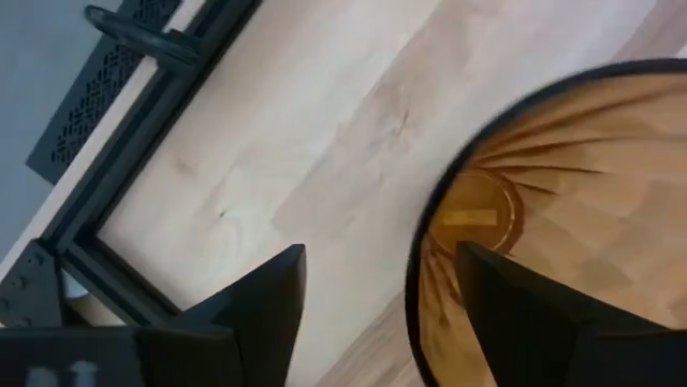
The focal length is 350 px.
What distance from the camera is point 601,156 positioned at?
0.210 m

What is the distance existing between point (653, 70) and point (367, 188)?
0.604 feet

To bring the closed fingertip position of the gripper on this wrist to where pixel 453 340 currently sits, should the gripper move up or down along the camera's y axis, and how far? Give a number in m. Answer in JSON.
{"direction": "down", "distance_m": 0.072}

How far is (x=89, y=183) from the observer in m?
0.235

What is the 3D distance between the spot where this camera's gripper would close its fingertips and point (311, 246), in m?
0.129

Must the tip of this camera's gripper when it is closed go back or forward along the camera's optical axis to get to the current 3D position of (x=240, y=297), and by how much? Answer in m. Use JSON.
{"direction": "back", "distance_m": 0.040}

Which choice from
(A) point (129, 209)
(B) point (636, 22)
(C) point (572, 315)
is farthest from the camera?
(A) point (129, 209)

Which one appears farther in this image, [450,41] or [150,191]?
[150,191]

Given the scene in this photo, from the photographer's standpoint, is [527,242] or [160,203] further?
[160,203]

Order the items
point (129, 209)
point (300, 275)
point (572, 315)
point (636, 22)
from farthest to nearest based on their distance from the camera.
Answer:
1. point (129, 209)
2. point (636, 22)
3. point (300, 275)
4. point (572, 315)

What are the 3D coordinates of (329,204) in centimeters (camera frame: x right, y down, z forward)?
(-1.2, 0.5, 23.2)

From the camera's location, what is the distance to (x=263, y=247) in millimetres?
237

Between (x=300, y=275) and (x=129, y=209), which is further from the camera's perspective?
(x=129, y=209)

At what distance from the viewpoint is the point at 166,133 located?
9.52 inches

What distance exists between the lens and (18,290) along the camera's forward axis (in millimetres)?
240

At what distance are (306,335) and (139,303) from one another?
11.6 cm

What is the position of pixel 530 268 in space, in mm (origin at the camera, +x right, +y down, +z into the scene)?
(116, 45, 218)

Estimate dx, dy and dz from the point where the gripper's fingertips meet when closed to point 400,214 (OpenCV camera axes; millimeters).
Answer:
(25, -8, 117)

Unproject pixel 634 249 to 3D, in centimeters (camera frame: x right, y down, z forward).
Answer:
(17.7, 3.2, 21.1)

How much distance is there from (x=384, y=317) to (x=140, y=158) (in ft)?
0.662

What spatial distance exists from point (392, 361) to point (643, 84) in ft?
0.755

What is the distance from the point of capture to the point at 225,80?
23.6cm

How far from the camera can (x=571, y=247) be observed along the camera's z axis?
0.215m

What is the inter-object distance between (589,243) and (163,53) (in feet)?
0.943

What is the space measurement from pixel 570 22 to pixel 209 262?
28.1 cm

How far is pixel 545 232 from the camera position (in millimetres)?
215

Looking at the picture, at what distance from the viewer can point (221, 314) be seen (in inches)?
2.45
